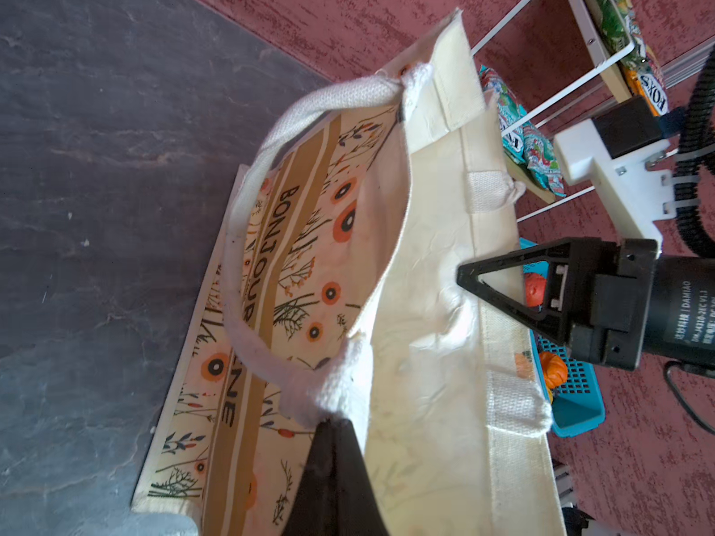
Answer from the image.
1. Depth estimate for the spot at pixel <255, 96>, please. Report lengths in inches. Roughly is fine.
18 in or so.
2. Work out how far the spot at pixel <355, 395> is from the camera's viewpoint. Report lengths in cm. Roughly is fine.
The camera is 9 cm from the spot at pixel <355, 395>.
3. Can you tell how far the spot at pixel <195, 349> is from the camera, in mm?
That's 311 mm.
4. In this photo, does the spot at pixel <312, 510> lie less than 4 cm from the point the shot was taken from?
no
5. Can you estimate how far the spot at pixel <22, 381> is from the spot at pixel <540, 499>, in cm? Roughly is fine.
Approximately 39 cm.
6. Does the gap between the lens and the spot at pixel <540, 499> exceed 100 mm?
yes
